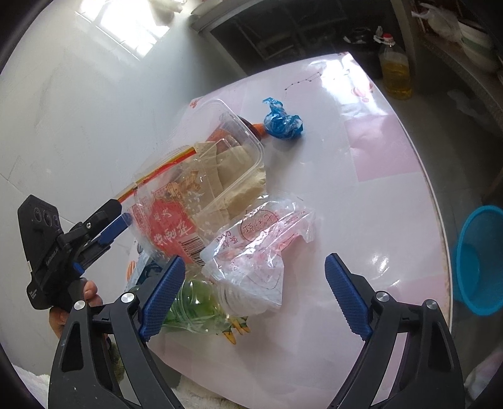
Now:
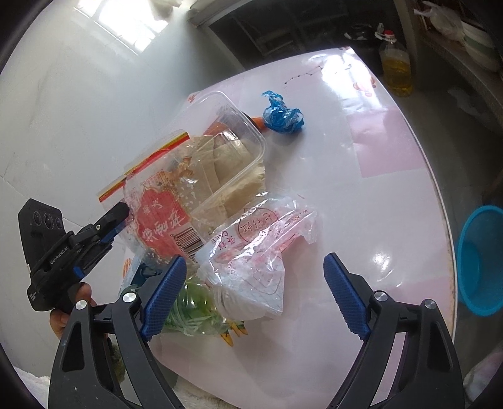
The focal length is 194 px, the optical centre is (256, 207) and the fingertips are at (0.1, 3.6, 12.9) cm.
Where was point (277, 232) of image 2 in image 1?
[276, 231]
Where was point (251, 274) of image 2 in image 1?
[253, 271]
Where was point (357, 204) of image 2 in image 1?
[354, 206]
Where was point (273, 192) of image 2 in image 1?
[274, 194]
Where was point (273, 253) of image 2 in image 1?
[273, 252]
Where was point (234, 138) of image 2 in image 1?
[235, 144]
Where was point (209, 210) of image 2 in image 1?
[212, 214]
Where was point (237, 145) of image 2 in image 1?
[239, 151]
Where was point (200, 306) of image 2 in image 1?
[204, 302]
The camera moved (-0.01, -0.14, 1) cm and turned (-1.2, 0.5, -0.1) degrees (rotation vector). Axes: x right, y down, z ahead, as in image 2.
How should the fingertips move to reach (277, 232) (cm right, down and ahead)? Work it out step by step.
Match in image 1: (276, 231)
Lens distortion: small
Without the rotation = (276, 231) rotated by (1.2, -0.5, 0.1) degrees = (274, 227)
Shift in y = 227 - 232 = -5 px, too small to triangulate
Depth ~ 15.8 cm
Right of the camera = (x - centre x) * depth / focal length = (277 - 256) * 15.8 / 194 = 1.7 cm
Down from the camera = (y - centre y) * depth / focal length = (232 - 207) * 15.8 / 194 = 2.0 cm
From the fingertips = (right, down, depth) - fingertips = (1.7, 2.0, 15.8) - (0.1, 3.6, 12.9) = (1.6, -1.6, 2.9) cm
Between the fingers? no
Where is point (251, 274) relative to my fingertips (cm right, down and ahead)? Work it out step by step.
Match in image 1: (253, 271)
Lens distortion: small
Without the rotation = (253, 271) rotated by (1.2, -0.5, 0.1) degrees = (251, 267)
Shift in y = 267 - 274 = -7 px, too small to triangulate
Depth ~ 13.7 cm
Right of the camera ~ -0.3 cm
Down from the camera ~ 5.0 cm
From the fingertips = (right, down, depth) - fingertips = (-0.3, 5.0, 13.7) - (0.1, 3.6, 12.9) = (-0.4, 1.4, 0.8) cm
Between the fingers? maybe
